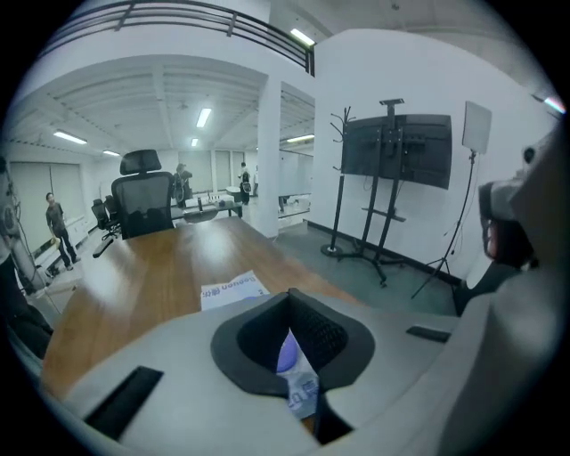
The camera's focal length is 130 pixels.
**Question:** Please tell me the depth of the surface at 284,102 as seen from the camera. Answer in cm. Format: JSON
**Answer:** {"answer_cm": 226.7}

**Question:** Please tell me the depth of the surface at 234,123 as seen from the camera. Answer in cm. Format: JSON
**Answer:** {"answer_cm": 301.3}

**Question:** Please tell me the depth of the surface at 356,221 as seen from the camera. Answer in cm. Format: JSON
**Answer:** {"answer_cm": 179.4}

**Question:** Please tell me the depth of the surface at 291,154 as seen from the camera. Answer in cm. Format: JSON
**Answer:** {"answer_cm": 240.9}

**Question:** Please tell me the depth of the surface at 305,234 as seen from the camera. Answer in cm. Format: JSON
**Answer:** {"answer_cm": 224.3}

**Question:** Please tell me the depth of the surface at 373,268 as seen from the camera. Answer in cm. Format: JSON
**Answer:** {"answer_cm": 133.0}

